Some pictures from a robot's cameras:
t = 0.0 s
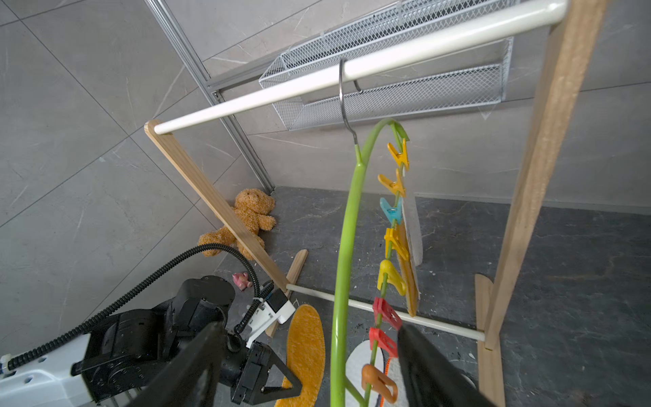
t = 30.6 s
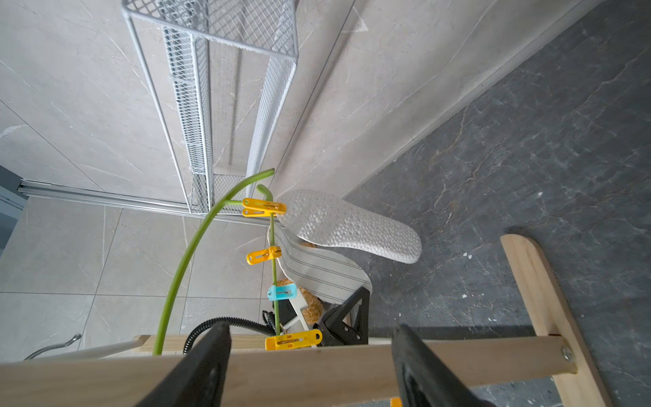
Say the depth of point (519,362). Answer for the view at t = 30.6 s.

18.7 cm.

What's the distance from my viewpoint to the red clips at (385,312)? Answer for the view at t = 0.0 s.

23.9 cm.

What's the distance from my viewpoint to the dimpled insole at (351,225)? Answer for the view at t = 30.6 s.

32.1 cm.

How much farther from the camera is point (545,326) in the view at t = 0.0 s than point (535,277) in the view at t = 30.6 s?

13.1 cm.

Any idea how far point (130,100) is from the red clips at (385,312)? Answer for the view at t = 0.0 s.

76.5 cm.

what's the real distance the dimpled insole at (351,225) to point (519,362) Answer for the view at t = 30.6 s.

20.0 cm.

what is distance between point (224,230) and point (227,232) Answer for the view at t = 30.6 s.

1.6 cm.

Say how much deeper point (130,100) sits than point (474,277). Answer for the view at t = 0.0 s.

15.7 cm.

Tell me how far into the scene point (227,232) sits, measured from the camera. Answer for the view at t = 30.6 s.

88.8 cm.

